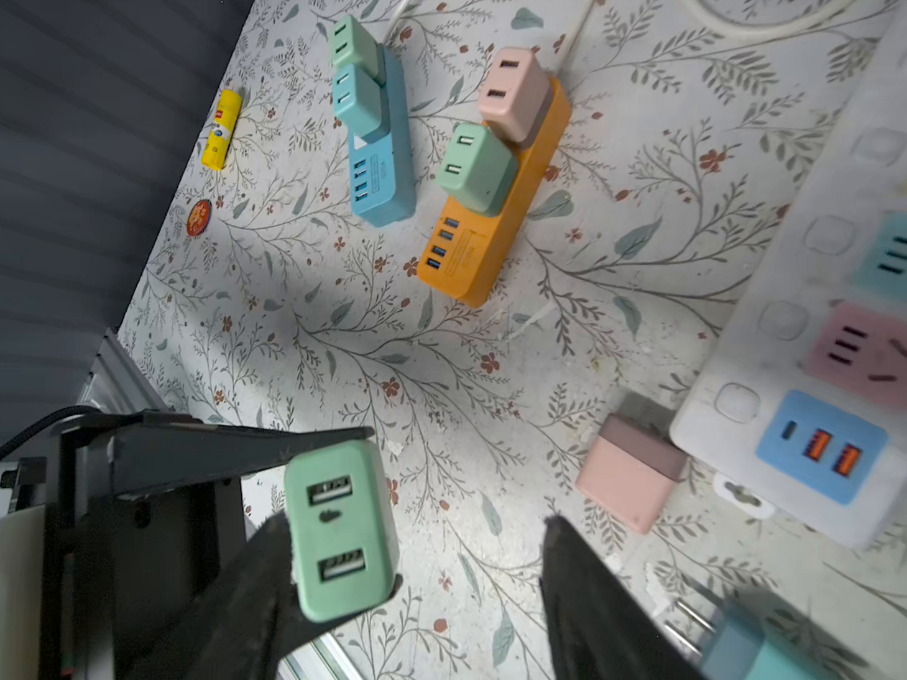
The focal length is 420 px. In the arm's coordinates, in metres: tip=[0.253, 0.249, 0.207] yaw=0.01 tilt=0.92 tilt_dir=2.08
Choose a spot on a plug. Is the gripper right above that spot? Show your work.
Plug: pixel (342, 530)
Going straight down, the gripper lands at: (577, 479)
Error right in the image ≈ -0.028 m
Error up in the image ≈ -0.002 m
Image right, in the arm's axes = (cos(yaw), sin(yaw)) = (cos(0.01), sin(0.01)) = (1.000, 0.010)
Image up, in the arm's axes = (-sin(yaw), cos(yaw)) = (-0.010, 1.000)
Move = error right × image right + error up × image up = -0.028 × (1.000, 0.010) + (-0.002) × (-0.010, 1.000) = (-0.028, -0.002) m
Goal = tip + move = (0.253, 0.249) + (-0.028, -0.002) = (0.225, 0.247) m
Length of the move = √((-0.028)² + (-0.002)²) = 0.028 m
Lined up (within 0.02 m)? 0.028 ≥ 0.02, so no
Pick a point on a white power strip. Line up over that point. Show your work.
White power strip: pixel (875, 260)
Going straight down, the gripper lands at: (577, 479)
Error right in the image ≈ 0.139 m
Error up in the image ≈ 0.089 m
Image right, in the arm's axes = (cos(yaw), sin(yaw)) = (cos(0.01), sin(0.01)) = (1.000, 0.010)
Image up, in the arm's axes = (-sin(yaw), cos(yaw)) = (-0.010, 1.000)
Move = error right × image right + error up × image up = 0.139 × (1.000, 0.010) + 0.089 × (-0.010, 1.000) = (0.138, 0.090) m
Goal = tip + move = (0.253, 0.249) + (0.138, 0.090) = (0.391, 0.339) m
Length of the move = √(0.138² + 0.090²) = 0.165 m
Already lined up (within 0.02 m)? 0.165 ≥ 0.02, so no
